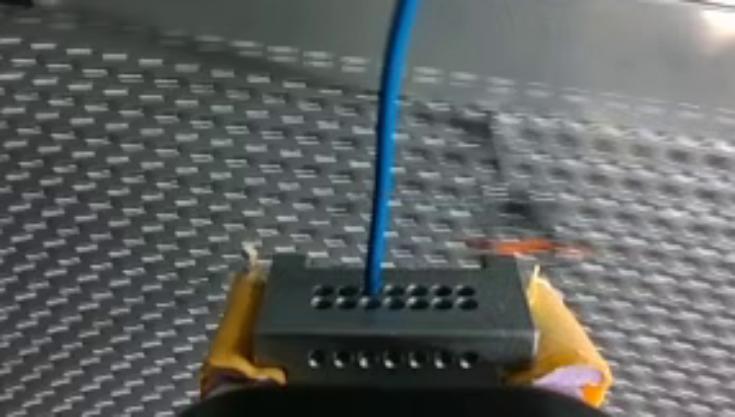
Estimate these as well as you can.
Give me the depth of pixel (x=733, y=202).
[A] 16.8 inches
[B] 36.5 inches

[A] 16.8 inches

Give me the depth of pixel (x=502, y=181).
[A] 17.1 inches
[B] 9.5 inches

[A] 17.1 inches

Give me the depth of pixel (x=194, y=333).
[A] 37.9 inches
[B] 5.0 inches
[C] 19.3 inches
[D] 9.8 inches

[C] 19.3 inches

